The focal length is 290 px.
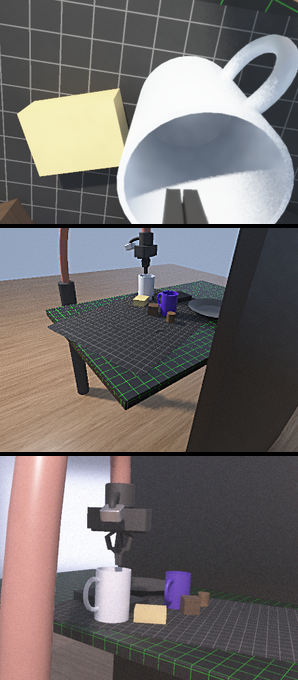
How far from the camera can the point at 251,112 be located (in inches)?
4.72

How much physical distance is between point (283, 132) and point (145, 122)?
0.532ft

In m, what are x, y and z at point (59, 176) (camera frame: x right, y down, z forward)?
(-0.083, 0.059, 0.268)

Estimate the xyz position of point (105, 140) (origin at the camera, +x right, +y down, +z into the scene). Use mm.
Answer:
(-33, 22, 219)

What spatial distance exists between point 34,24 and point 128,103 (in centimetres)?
9.2

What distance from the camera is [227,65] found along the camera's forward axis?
0.642 feet

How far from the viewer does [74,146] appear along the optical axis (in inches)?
8.77

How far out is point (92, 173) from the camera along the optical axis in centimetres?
26.5

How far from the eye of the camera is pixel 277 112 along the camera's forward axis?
0.769ft

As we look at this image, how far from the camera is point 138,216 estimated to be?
14.3cm

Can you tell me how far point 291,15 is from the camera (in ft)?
0.686

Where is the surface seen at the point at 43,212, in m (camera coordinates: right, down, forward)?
(-0.103, 0.098, 0.284)

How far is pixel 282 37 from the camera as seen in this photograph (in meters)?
0.149

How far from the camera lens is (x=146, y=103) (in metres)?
0.156
